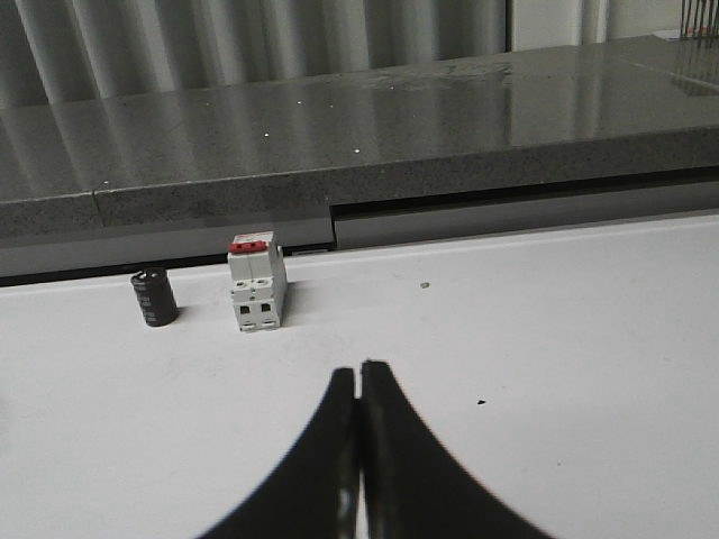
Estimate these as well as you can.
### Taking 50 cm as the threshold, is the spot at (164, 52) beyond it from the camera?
Yes.

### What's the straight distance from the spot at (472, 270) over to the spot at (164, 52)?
81.2 cm.

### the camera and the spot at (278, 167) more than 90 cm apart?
No.

